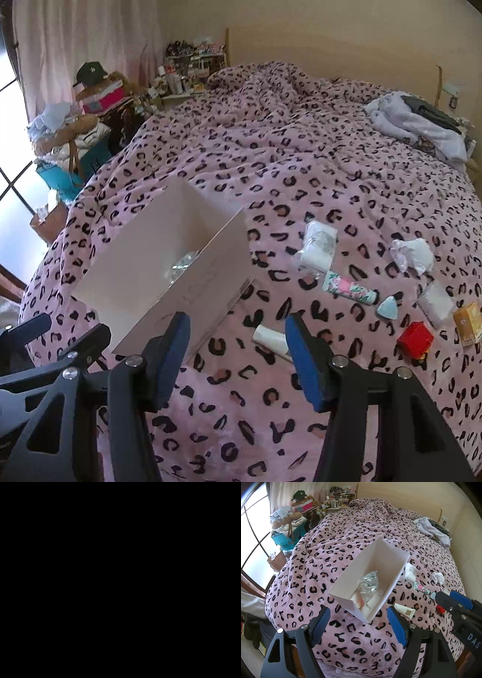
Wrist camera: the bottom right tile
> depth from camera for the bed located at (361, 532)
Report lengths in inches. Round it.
I'd say 24 in.
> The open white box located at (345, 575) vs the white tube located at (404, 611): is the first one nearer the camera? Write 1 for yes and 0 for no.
1
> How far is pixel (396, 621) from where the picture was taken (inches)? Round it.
3 in.
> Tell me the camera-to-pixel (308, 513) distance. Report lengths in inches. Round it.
Maybe 33 in.
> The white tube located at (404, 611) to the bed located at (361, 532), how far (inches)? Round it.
Around 23 in, point to point.
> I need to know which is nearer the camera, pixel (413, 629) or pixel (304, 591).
Pixel (413, 629) is nearer the lens.
